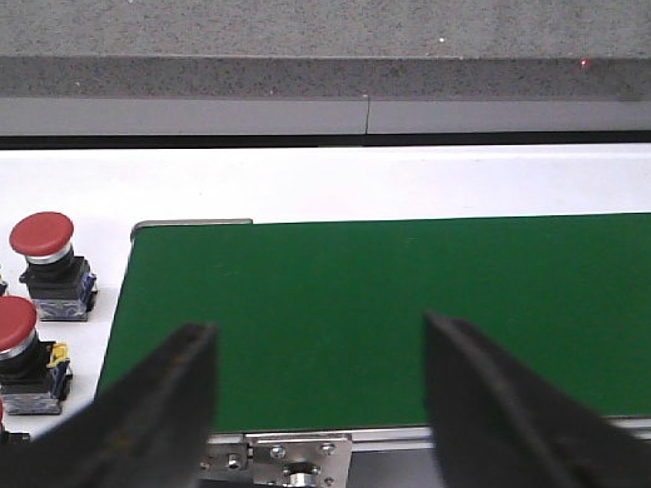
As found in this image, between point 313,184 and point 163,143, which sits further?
point 163,143

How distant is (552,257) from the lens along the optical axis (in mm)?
393

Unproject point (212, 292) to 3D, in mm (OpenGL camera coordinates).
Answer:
(-67, -29, -366)

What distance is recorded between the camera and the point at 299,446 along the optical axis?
0.304 metres

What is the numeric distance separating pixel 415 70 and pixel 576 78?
5.70 inches

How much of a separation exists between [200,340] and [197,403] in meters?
0.012

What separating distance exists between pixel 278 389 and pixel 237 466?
41mm

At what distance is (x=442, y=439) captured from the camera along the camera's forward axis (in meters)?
0.110

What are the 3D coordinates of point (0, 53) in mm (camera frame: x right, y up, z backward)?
(-271, 159, -507)

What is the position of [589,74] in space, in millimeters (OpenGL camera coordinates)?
(232, 149, -540)

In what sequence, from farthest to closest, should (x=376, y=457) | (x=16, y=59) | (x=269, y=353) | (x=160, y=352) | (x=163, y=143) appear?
(x=163, y=143)
(x=16, y=59)
(x=376, y=457)
(x=269, y=353)
(x=160, y=352)

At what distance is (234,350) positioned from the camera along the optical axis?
0.336m

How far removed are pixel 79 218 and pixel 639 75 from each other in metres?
0.498

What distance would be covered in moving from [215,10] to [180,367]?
0.545m

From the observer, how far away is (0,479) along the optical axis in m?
0.066

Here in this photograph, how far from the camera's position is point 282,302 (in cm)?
36.2

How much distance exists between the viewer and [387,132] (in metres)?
0.591

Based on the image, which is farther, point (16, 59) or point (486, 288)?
point (16, 59)

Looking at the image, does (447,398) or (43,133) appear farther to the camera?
(43,133)

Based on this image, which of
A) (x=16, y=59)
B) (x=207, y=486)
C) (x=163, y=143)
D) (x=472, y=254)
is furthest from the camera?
(x=163, y=143)

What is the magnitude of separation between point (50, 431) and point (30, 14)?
23.04 inches

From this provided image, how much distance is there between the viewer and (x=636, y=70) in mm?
540

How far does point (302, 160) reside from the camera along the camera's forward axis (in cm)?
57.3
